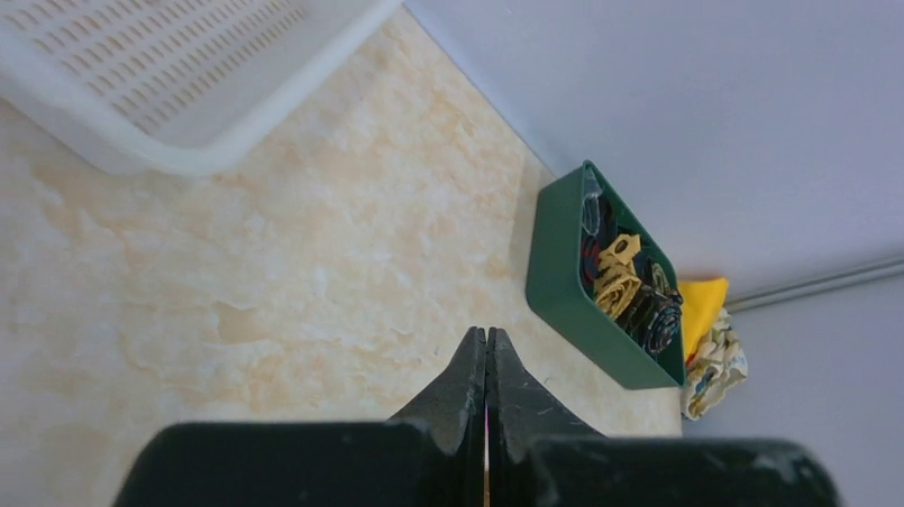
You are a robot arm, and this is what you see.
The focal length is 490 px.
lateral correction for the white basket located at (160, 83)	left
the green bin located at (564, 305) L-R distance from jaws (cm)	right by 9.5
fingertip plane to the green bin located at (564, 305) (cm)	26.0
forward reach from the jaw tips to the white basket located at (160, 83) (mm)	232
